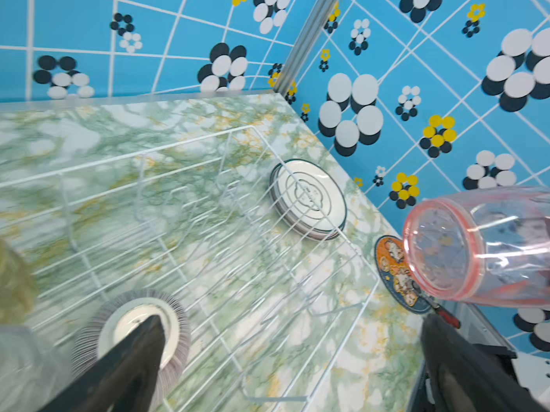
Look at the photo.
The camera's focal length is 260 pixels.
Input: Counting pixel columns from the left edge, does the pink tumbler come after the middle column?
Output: Yes
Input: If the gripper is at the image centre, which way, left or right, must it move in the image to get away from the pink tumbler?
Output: Left
